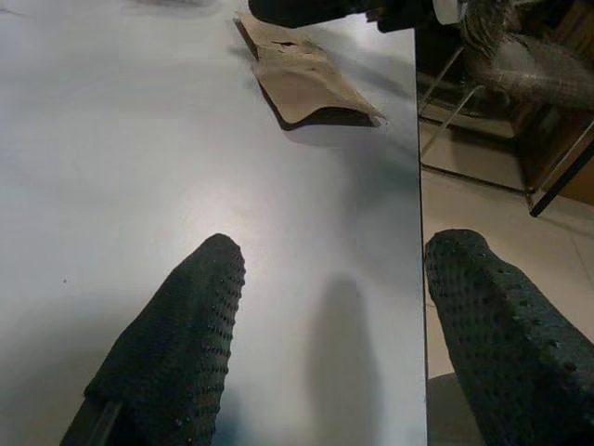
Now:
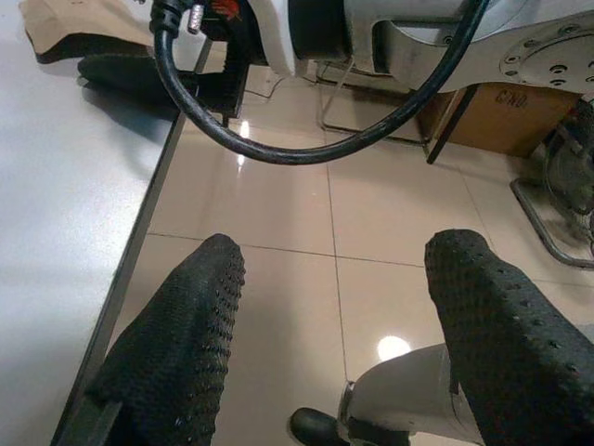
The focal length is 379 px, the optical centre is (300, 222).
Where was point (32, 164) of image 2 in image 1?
[312, 257]
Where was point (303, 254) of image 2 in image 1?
hidden
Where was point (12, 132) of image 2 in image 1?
[285, 215]
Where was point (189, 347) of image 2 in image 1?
on the gripper
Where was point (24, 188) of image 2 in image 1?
[311, 286]
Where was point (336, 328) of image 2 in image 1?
hidden
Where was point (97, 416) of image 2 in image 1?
on the gripper
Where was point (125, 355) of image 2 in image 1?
on the gripper
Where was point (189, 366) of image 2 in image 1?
on the gripper
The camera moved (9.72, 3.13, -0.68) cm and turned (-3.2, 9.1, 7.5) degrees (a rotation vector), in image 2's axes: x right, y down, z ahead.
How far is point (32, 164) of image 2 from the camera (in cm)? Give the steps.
Same point in image 1: (312, 257)
Lens distortion: small
Corrected for the turn = (312, 257) rotated by (3.2, -9.1, -7.5) degrees = (255, 238)
Shift in x = 255 − 32 = 223 px
Pixels from centre = 255 − 300 = -45 px
Depth = (focal length × move right − pixels from centre × move ahead) ÷ shift = (379 × 9.72 − (-45) × (-0.68)) ÷ 223 = (3683.88 − 30.6) ÷ 223 = 3653.28 ÷ 223 = 16.4 cm
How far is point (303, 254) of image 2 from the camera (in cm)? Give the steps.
Same point in image 1: hidden, so can't triangulate
Estimated depth ≈ 103.9 cm
